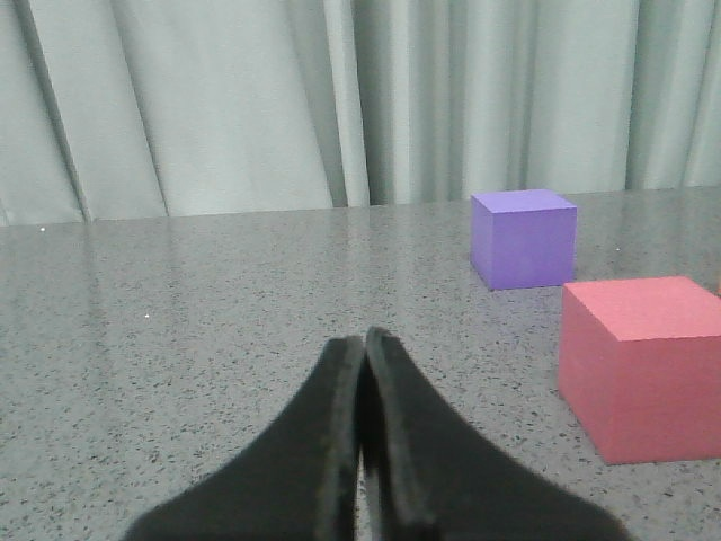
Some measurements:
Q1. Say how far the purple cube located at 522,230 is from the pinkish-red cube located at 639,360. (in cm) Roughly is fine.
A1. Just about 18 cm.

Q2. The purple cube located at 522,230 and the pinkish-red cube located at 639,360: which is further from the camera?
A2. It would be the purple cube.

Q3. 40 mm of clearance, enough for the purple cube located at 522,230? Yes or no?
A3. No

